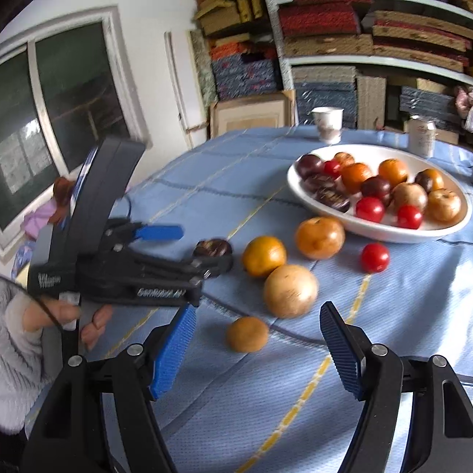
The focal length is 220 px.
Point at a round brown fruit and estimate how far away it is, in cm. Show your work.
Pixel: (318, 237)
Edge pixels: (294, 238), (345, 238)
Size in pixels = 345 - 294 = 51 px
Actual size ~ 4.6 cm
Depth = focal length * actual size / size in pixels = 220 * 4.6 / 51 = 19.8 cm
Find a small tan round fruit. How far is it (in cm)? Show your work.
Pixel: (290, 289)
Edge pixels: (263, 291), (317, 291)
Size in pixels = 317 - 263 = 54 px
Actual size ~ 4.1 cm
Depth = focal length * actual size / size in pixels = 220 * 4.1 / 54 = 16.7 cm
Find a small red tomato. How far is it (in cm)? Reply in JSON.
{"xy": [375, 258], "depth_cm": 17.7}
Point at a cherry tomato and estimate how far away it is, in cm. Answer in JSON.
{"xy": [409, 217], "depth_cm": 18.9}
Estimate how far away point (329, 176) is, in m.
0.278
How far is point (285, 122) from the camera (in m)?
1.232
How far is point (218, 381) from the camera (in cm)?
13.4
